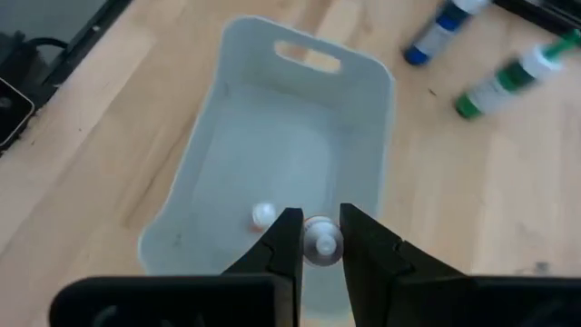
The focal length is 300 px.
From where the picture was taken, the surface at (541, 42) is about 417 millimetres away.
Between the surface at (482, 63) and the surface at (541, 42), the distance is 122 millimetres.
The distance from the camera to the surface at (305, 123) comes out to 293 millimetres.
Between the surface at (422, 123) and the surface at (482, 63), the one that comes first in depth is the surface at (422, 123).
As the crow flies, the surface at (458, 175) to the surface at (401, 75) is 130 millimetres.
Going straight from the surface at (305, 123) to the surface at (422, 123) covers 138 millimetres.
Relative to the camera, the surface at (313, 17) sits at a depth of 344 millimetres.
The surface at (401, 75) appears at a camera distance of 344 millimetres.
